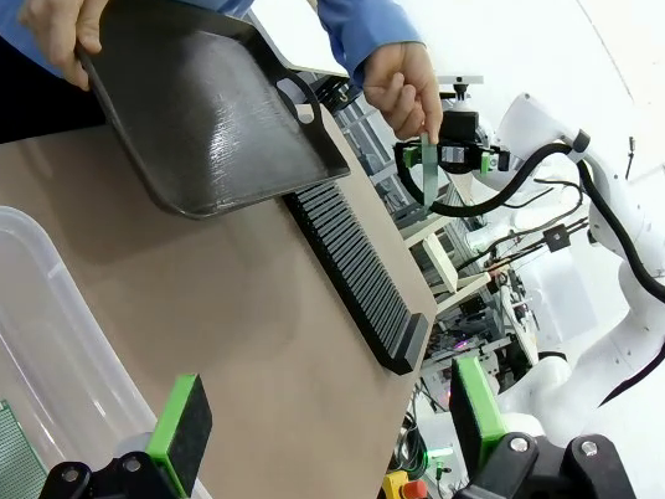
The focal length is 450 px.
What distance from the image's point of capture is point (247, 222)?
23.99 inches

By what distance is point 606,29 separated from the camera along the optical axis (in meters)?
3.23

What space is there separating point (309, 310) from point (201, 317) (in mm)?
209

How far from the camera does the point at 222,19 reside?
22.62 inches

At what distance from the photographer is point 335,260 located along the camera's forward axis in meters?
0.73

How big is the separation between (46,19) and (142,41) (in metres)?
0.18

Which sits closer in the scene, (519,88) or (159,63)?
(159,63)

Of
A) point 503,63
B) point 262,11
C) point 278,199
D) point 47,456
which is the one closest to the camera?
point 47,456

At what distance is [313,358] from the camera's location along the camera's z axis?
0.60 meters

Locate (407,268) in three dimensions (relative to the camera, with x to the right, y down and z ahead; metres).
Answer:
(0.176, 0.045, 1.045)

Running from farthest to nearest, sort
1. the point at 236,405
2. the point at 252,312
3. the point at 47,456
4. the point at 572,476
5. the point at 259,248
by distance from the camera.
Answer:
the point at 259,248
the point at 252,312
the point at 236,405
the point at 47,456
the point at 572,476

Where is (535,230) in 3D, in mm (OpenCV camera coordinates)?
(1167, -110, 2411)

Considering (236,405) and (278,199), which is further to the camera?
(278,199)

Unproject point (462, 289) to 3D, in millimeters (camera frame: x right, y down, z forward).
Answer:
(650, 201, 2186)

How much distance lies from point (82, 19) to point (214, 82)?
24.6 cm

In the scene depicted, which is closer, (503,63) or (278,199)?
(278,199)

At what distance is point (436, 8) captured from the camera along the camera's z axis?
3.65m

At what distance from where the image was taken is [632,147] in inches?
93.57

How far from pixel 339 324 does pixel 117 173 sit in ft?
1.32

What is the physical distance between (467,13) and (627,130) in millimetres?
1853

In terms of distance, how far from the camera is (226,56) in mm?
604

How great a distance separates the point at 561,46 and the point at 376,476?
161.73 inches

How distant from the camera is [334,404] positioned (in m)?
0.59
